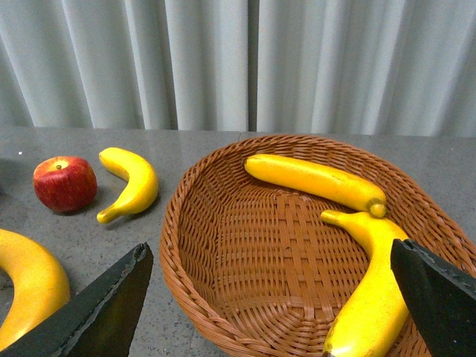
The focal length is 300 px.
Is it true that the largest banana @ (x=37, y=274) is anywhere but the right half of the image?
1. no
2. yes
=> 2
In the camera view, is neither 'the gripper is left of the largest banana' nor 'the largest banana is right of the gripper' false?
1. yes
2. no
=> 2
